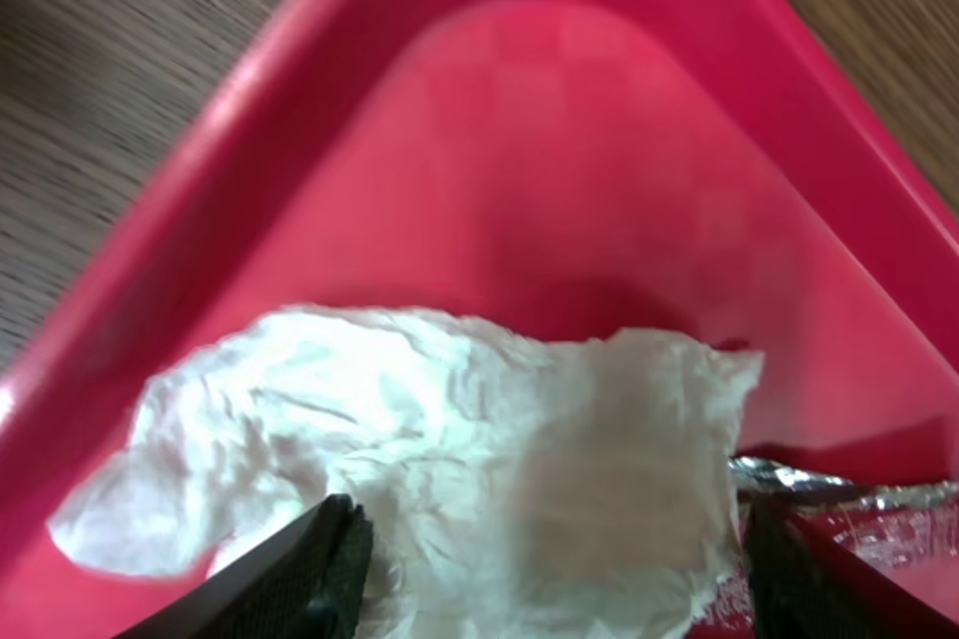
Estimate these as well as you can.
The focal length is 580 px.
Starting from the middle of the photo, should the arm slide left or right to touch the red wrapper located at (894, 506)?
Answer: Right
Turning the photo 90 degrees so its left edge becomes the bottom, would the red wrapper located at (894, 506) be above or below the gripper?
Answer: Above
